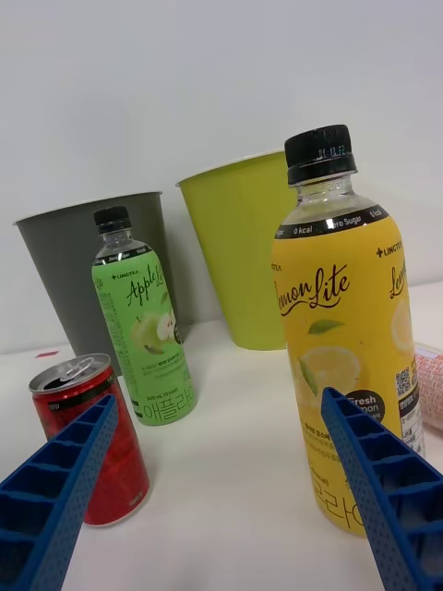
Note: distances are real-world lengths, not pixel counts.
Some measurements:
- d(the spot at (x=277, y=216), the spot at (x=392, y=520)): 35.0 cm
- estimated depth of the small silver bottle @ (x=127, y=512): Not visible
